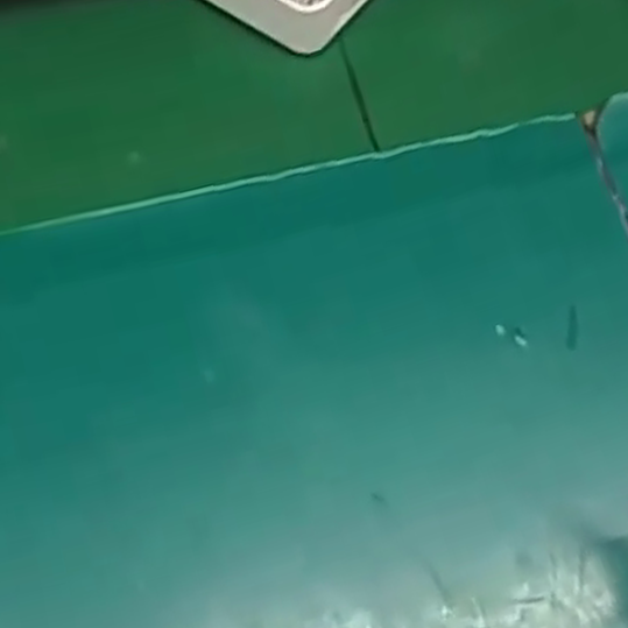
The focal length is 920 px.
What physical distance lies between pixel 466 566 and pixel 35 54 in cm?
43.8

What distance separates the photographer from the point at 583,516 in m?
0.447

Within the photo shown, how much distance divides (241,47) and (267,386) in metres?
0.300

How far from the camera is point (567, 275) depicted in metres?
0.496

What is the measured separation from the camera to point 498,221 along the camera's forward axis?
50.7cm

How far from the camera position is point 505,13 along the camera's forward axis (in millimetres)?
833

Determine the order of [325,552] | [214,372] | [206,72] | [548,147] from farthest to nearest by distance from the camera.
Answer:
[206,72] > [548,147] > [214,372] > [325,552]

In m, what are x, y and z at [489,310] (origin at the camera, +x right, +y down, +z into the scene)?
(0.093, -0.002, 0.487)

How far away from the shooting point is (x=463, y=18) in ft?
2.781

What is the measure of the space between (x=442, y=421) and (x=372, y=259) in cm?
9.7

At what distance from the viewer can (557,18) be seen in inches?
32.05

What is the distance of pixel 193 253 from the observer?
499 mm

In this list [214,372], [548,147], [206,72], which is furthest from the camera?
[206,72]

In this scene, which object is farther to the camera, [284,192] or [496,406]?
[284,192]

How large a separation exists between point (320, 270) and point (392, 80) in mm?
440

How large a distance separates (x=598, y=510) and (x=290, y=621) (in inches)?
6.20

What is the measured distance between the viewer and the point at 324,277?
0.493 m

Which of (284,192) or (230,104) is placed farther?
(230,104)

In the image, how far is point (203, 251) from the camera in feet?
1.642

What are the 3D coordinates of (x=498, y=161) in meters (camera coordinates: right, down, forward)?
(0.104, -0.087, 0.523)

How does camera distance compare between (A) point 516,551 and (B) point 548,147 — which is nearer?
(A) point 516,551

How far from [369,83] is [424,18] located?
7.7 centimetres

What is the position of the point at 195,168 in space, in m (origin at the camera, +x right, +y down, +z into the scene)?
(-0.086, -0.105, 0.659)
